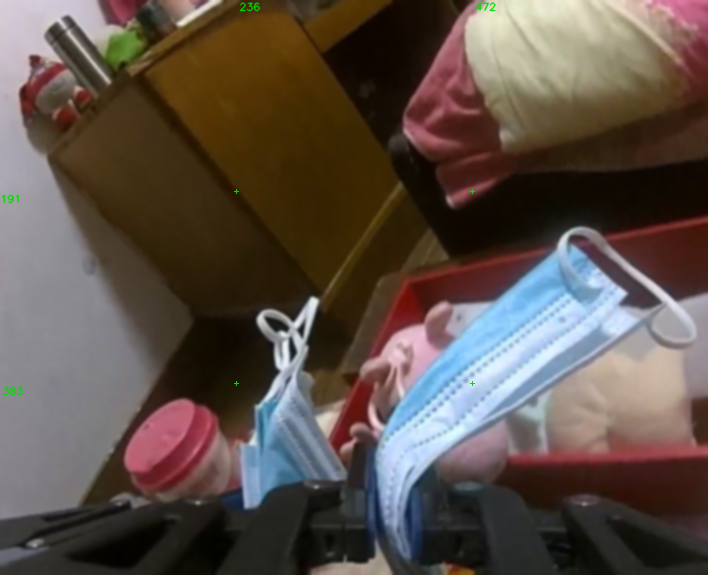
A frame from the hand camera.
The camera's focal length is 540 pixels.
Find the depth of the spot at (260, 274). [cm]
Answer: 95.4 cm
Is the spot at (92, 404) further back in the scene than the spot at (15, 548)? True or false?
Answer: True
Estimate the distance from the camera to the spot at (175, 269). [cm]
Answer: 110.9 cm
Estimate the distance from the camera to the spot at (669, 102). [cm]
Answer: 35.0 cm
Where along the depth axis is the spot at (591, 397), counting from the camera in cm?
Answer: 26.7 cm
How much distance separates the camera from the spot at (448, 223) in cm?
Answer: 56.7 cm
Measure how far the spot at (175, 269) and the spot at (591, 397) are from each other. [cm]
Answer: 98.8 cm
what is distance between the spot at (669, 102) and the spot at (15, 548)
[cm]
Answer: 48.1 cm
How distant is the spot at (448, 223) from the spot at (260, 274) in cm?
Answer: 47.1 cm
